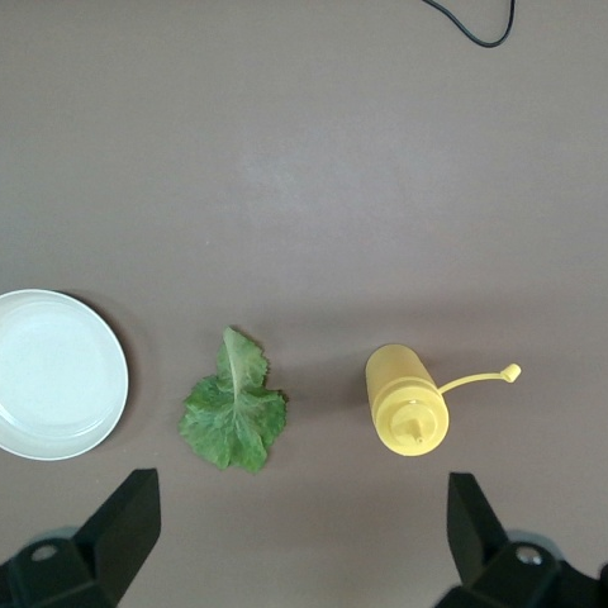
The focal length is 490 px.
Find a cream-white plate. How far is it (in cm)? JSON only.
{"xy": [38, 360], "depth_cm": 56.7}
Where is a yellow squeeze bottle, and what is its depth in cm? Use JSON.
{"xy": [409, 411], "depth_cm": 39.8}
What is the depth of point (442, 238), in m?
0.55
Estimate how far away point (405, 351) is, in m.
0.54
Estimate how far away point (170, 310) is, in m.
0.56
